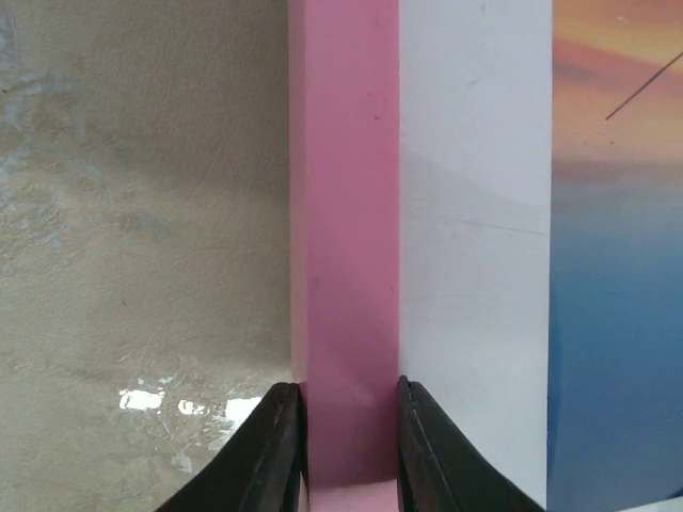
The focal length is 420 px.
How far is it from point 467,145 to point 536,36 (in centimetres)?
5.0

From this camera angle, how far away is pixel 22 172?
14.4cm

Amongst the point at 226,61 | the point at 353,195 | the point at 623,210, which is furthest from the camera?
the point at 623,210

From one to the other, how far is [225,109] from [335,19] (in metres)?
0.086

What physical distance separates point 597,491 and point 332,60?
0.233m

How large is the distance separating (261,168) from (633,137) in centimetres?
15.6

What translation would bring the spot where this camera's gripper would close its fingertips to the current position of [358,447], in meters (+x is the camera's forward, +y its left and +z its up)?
(-0.013, -0.002, -0.004)

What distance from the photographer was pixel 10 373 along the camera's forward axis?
155 millimetres

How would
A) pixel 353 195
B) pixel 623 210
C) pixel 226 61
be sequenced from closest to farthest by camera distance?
pixel 353 195 → pixel 226 61 → pixel 623 210

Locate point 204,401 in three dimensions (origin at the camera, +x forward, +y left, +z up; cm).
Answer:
(17.2, 5.7, -6.0)

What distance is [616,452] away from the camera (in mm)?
201

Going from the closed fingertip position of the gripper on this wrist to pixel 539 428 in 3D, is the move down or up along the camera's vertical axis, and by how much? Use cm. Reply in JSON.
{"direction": "down", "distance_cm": 4.4}

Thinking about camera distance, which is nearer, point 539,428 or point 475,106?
point 475,106

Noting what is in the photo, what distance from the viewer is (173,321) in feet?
0.537

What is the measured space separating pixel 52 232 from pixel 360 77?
0.132 m

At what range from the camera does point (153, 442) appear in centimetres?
17.1

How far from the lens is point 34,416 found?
6.28 inches

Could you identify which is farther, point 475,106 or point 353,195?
point 475,106

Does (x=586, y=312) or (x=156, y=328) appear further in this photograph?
(x=586, y=312)

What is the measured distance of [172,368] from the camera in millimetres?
167

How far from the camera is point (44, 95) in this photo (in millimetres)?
141

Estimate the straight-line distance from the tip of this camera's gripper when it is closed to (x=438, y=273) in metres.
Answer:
0.084

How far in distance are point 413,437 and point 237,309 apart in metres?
0.112

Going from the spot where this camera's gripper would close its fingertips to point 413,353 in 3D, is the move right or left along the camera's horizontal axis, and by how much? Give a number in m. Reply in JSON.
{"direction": "right", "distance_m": 0.027}

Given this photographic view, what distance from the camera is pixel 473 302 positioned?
172 mm

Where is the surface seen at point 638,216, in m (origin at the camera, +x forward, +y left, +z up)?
(0.183, -0.131, 0.018)

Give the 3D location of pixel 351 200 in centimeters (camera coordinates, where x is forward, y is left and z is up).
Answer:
(7.7, -0.2, 1.1)
